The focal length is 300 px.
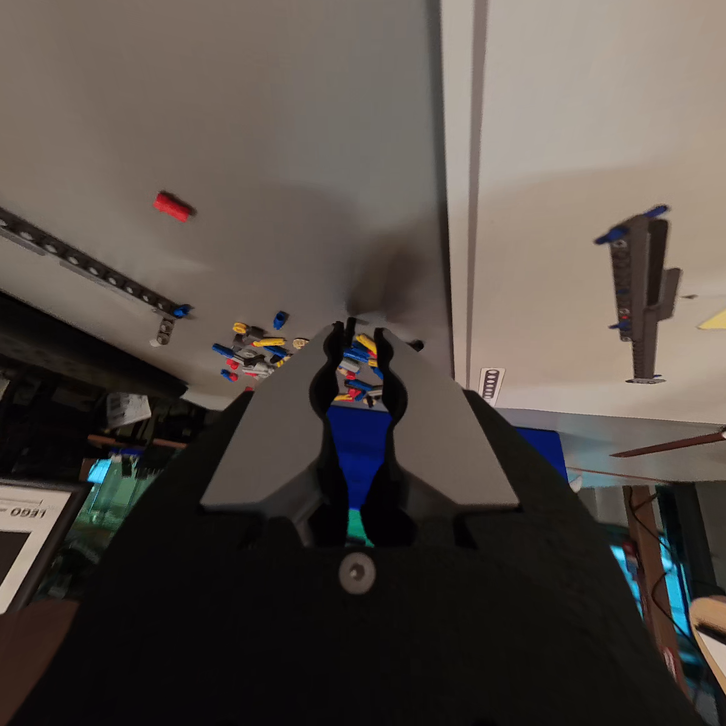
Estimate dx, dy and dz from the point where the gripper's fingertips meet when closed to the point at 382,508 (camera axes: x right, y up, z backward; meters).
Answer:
(0.014, -0.112, -0.050)

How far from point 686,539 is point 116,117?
29.11 inches

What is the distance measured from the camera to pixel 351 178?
87mm

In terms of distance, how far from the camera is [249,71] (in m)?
0.067

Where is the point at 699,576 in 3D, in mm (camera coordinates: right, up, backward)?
(473, -299, -428)

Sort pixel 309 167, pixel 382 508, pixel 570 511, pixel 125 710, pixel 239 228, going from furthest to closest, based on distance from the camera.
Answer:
pixel 382 508 > pixel 239 228 > pixel 309 167 > pixel 570 511 > pixel 125 710

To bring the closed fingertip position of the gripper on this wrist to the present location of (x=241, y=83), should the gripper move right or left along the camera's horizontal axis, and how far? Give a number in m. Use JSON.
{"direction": "left", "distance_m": 0.027}

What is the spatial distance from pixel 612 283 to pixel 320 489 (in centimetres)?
11.5

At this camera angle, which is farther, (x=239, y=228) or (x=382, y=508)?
(x=382, y=508)

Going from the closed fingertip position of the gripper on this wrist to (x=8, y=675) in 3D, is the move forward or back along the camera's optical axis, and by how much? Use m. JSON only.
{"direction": "forward", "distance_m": 0.064}

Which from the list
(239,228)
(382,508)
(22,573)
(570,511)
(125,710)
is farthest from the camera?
(22,573)

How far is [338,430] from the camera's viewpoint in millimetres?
337

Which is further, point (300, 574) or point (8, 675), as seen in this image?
point (8, 675)

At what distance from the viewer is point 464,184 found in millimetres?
79

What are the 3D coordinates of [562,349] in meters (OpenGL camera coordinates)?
(0.098, 0.007, -0.150)

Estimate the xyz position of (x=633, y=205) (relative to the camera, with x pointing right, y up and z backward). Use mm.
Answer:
(68, 40, -77)

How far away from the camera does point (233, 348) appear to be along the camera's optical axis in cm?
21.2

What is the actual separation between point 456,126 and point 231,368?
0.260 meters

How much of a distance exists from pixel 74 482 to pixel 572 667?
2.638 feet

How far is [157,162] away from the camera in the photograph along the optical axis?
9.2 centimetres

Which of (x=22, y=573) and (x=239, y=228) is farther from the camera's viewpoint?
(x=22, y=573)

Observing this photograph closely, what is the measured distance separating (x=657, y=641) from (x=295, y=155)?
481.6 centimetres

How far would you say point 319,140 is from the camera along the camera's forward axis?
0.257 feet

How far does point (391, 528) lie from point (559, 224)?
17.8 centimetres

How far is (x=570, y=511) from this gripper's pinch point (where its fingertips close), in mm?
110

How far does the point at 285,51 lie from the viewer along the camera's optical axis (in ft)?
0.205

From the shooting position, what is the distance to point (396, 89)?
0.066m
